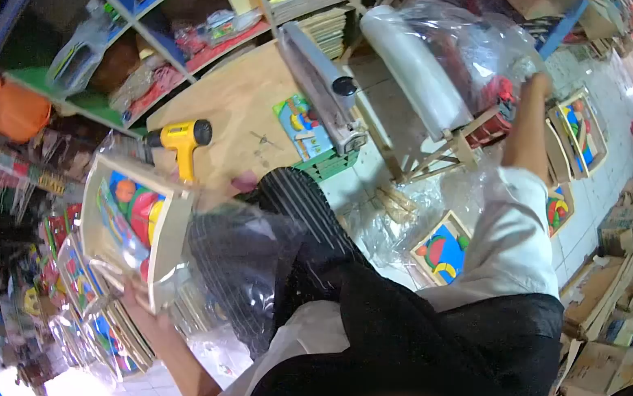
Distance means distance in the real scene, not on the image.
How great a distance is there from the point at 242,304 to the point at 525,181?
1.861 feet

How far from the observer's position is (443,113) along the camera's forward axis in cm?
59.5

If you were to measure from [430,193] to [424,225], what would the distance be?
0.135 m

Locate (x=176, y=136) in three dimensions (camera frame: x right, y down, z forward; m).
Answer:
(-0.384, -0.166, 0.590)

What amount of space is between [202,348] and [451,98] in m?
1.324

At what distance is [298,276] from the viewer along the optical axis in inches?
20.25

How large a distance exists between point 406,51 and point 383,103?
1.188 feet

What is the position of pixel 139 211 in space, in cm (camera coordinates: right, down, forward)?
(-28.4, 2.0, 32.6)

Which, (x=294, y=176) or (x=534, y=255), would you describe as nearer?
(x=534, y=255)

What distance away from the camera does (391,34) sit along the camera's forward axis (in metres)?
0.621

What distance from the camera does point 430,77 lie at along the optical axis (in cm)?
60.6

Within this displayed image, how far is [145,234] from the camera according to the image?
0.326 meters

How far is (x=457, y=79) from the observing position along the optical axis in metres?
0.614

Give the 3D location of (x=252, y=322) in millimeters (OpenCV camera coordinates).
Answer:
(-139, 261, 473)

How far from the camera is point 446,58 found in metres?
0.600

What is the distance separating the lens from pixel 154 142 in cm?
62.4

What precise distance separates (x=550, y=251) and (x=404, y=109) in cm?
87.8

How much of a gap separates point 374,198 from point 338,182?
0.145 m

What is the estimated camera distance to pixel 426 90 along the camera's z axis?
61.5cm
